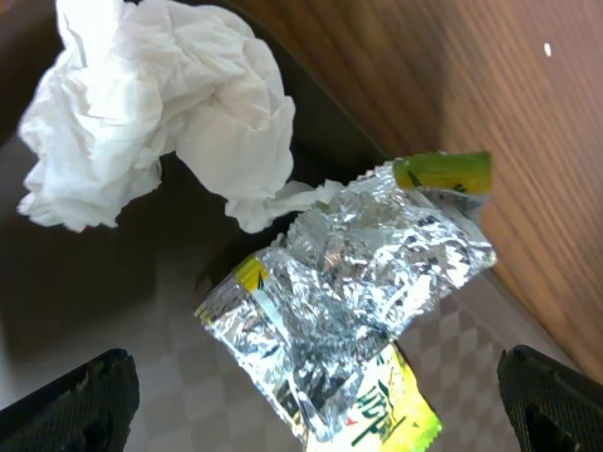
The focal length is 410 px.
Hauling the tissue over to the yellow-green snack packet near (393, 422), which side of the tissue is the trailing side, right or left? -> left
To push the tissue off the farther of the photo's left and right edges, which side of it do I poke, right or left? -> left
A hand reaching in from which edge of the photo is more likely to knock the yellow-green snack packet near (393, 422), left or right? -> right
